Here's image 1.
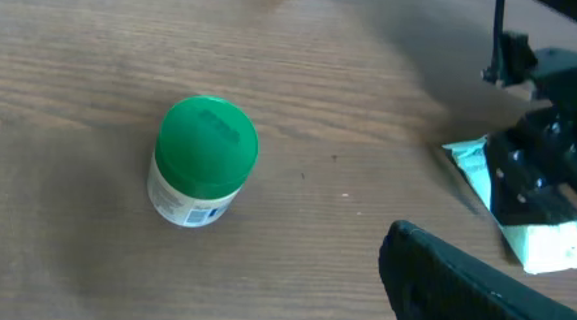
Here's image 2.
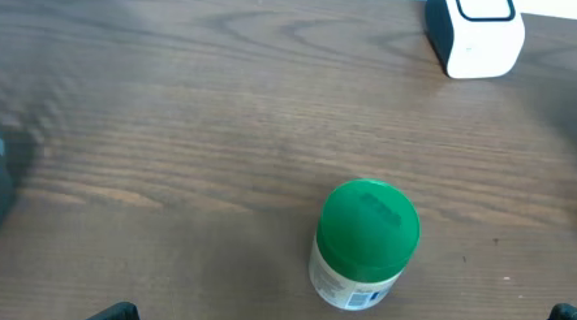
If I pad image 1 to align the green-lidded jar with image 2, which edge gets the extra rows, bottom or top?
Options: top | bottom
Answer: top
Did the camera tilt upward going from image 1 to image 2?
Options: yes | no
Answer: yes
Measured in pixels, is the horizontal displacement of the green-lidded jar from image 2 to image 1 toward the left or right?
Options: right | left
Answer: left
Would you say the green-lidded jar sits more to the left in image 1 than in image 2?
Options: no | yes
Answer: yes
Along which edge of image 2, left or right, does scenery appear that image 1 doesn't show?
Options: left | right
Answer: left
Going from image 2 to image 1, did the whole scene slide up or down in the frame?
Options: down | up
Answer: up
